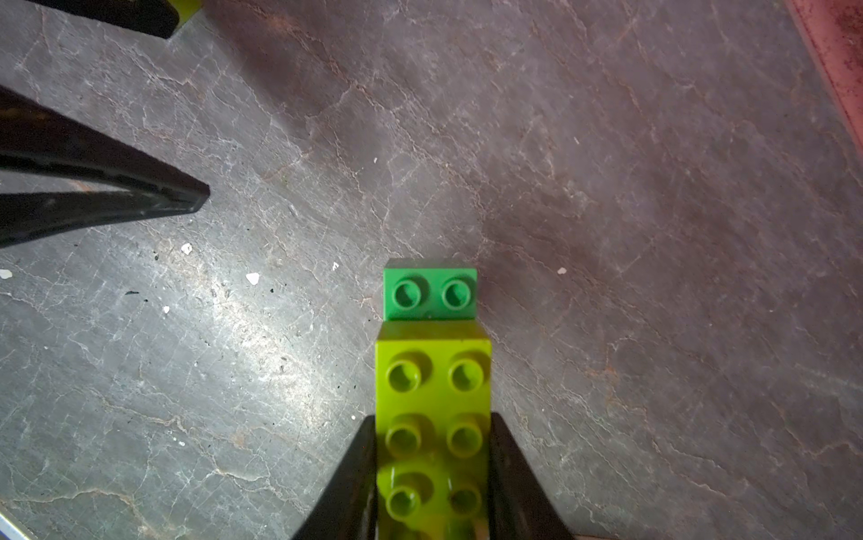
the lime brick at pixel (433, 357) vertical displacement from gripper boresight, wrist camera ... 3cm up.
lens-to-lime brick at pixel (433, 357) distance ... 8cm.
